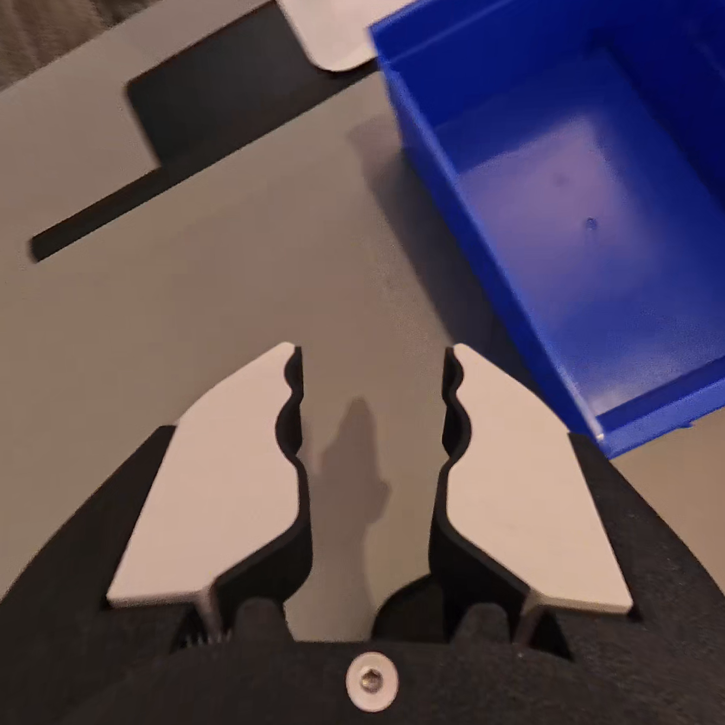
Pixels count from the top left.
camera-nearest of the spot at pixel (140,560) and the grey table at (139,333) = The spot at pixel (140,560).
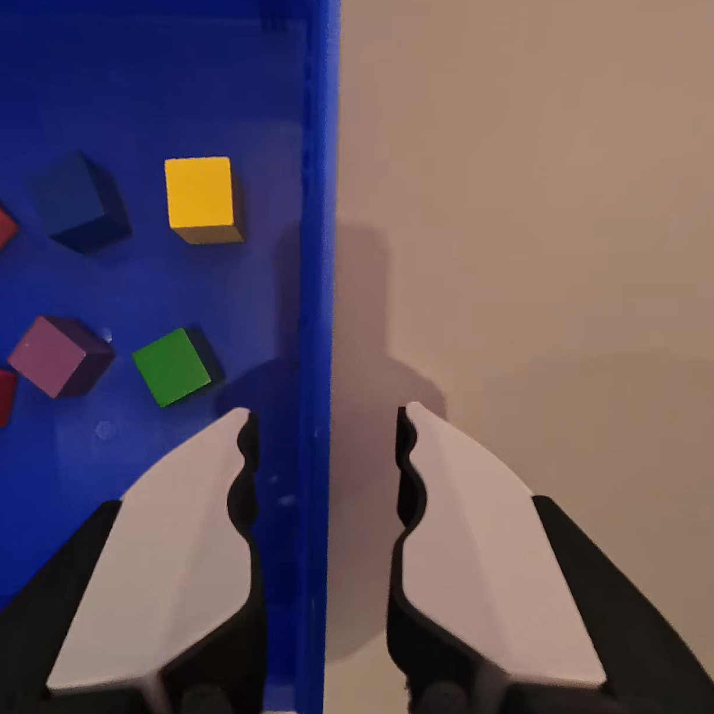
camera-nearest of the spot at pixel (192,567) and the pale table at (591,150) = The spot at pixel (192,567).
